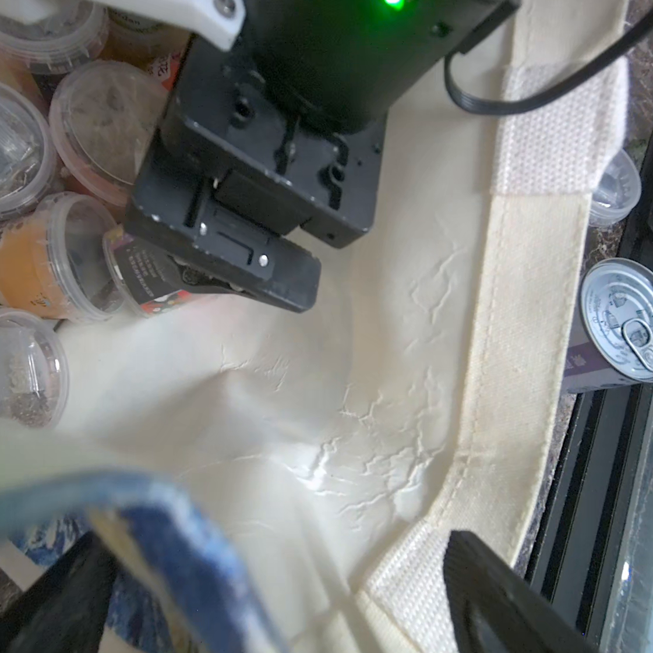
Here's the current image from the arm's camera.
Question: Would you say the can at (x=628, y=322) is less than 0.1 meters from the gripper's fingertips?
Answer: no

